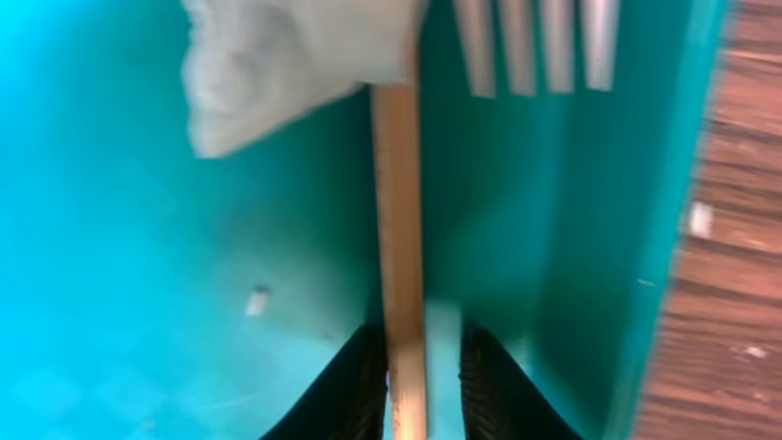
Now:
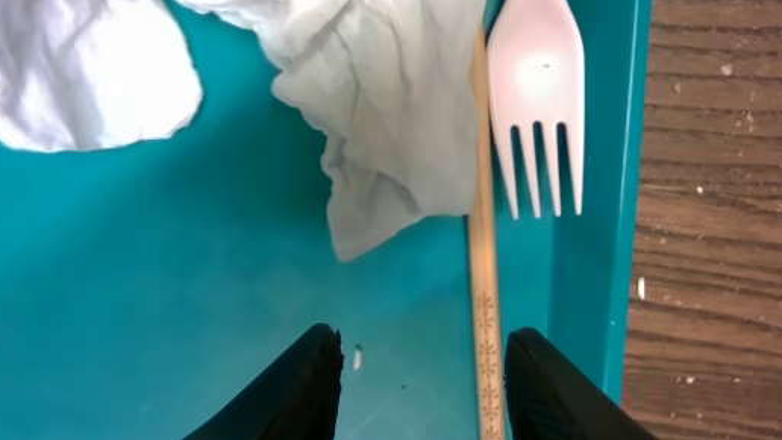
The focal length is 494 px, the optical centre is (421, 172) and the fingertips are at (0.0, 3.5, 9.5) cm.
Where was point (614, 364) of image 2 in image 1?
[642, 342]
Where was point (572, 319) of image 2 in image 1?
[579, 264]
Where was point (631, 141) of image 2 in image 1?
out of view
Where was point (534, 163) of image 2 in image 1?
out of view
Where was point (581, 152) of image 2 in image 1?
out of view
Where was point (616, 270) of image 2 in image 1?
[664, 198]
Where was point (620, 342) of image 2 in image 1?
[653, 309]
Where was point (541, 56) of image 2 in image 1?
out of view
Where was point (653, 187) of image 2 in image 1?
[745, 55]
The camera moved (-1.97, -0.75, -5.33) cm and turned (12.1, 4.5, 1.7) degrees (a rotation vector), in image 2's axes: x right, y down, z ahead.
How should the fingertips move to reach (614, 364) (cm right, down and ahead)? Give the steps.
Match in image 1: (642, 342)
Lens distortion: small
Corrected for the turn = (642, 342) rotated by (-12.1, -4.5, -1.7) degrees = (623, 455)
Parallax in y = 455 - 364 = 91 px
Pixels from centre = 455 - 172 = 283 px
Depth = (focal length * move down - pixels from centre * move ahead) / parallax = (494 * (-0.75) - 283 * (-5.33)) / 91 = (-370.5 - (-1508.39)) / 91 = 1137.89 / 91 = 12.5 cm
Right of the camera = (x - centre x) * depth / focal length = (614 - 421) * 12.5 / 494 = 4.9 cm
Down from the camera = (y - centre y) * depth / focal length = (364 - 172) * 12.5 / 494 = 4.9 cm
Offset = (right, down, depth) - fingertips = (4.9, 4.9, 12.5) - (0.0, 3.5, 9.5) = (4.9, 1.4, 3.0) cm
Between the fingers? no
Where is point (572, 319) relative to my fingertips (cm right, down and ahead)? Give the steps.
Match in image 1: (579, 264)
Lens distortion: small
Corrected for the turn = (579, 264) rotated by (-12.1, -4.5, -1.7) degrees = (550, 370)
Parallax in y = 370 - 319 = 51 px
Pixels from centre = 370 - 172 = 198 px
Depth = (focal length * move down - pixels from centre * move ahead) / parallax = (494 * (-0.75) - 198 * (-5.33)) / 51 = (-370.5 - (-1055.34)) / 51 = 684.84 / 51 = 13.4 cm
Right of the camera = (x - centre x) * depth / focal length = (572 - 421) * 13.4 / 494 = 4.1 cm
Down from the camera = (y - centre y) * depth / focal length = (319 - 172) * 13.4 / 494 = 4.0 cm
Offset = (right, down, depth) - fingertips = (4.1, 4.0, 13.4) - (0.0, 3.5, 9.5) = (4.1, 0.5, 3.9) cm
Between the fingers? no
